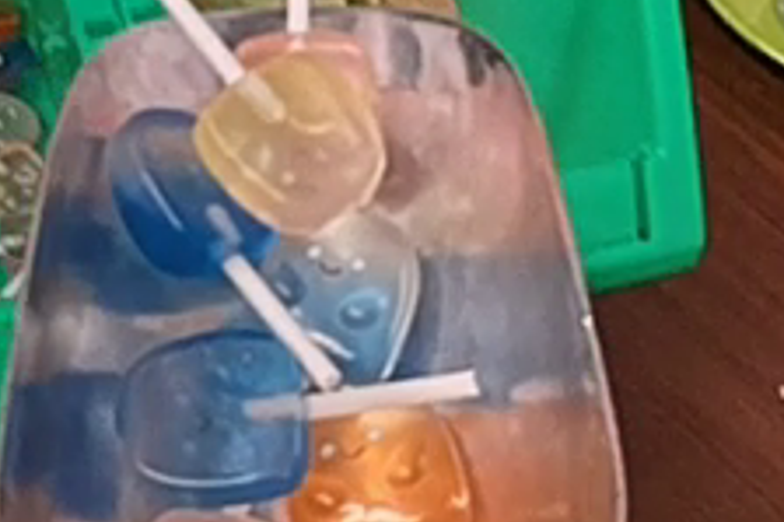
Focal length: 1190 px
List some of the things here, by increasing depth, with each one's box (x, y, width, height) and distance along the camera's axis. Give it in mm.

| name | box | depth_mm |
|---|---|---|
| lollipop candy | [119, 329, 189, 179] | 111 |
| lollipop candy | [259, 210, 161, 175] | 122 |
| lollipop candy | [108, 109, 235, 276] | 123 |

